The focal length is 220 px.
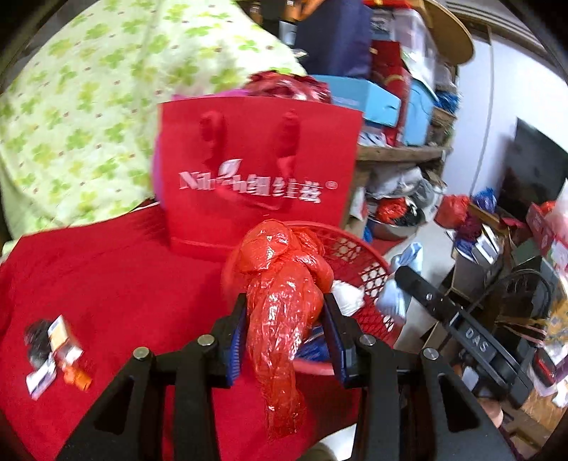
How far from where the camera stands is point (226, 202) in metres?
0.38

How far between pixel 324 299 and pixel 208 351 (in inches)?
2.46

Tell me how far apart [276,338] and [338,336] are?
0.083 ft

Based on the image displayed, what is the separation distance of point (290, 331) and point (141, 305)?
0.39m

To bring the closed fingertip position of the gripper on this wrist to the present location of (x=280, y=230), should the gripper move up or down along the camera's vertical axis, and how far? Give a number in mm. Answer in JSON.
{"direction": "up", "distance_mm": 42}

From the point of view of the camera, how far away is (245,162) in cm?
33.5

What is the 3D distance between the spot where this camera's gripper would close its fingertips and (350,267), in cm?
24.8

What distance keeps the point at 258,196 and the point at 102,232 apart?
0.56 metres

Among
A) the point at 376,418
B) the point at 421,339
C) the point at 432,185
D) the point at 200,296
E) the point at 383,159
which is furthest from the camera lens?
the point at 432,185

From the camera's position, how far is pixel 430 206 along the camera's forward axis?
1344 mm

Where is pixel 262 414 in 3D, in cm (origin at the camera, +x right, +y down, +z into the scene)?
(-2.9, 23.2, 22.8)

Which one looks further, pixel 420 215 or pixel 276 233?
pixel 420 215

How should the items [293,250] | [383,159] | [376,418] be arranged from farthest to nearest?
[383,159] > [293,250] > [376,418]

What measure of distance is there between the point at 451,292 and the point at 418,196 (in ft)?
2.43

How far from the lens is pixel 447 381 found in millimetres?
48

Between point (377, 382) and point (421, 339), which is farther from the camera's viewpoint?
point (421, 339)

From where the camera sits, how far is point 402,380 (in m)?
0.06

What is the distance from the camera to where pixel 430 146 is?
3.601ft

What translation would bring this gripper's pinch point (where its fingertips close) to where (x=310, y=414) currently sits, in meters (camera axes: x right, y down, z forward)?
(0.037, 0.200, 0.101)

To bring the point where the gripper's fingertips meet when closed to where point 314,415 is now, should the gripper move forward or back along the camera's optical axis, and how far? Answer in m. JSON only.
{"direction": "forward", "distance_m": 0.099}

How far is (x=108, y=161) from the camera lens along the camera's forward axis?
0.65 meters

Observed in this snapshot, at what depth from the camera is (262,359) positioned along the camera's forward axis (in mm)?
82

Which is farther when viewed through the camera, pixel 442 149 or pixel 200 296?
pixel 442 149

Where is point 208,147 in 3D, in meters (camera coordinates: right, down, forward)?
(-0.121, -0.155, 0.314)

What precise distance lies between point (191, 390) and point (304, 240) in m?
0.10

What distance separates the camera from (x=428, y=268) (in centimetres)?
116.9

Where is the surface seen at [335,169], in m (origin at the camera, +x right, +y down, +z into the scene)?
(0.083, -0.117, 0.327)
